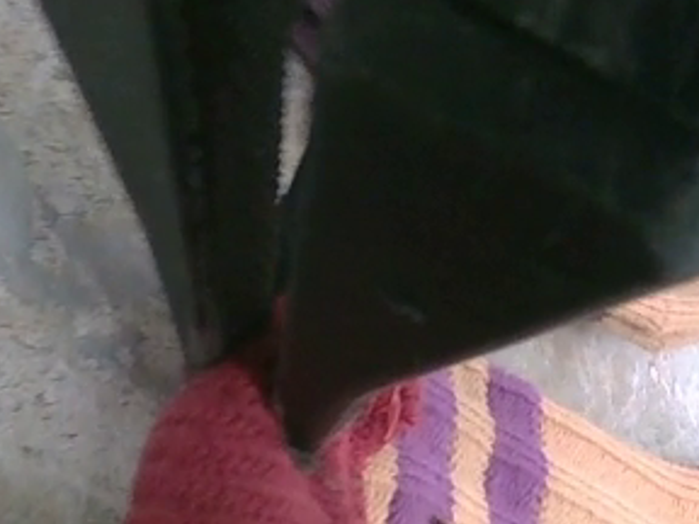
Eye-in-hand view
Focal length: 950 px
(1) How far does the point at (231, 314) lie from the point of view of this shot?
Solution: Roughly 95 mm.
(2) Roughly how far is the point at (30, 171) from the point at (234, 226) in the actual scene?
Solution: Roughly 48 mm.
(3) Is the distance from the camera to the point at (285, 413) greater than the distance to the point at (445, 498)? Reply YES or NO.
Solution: NO.
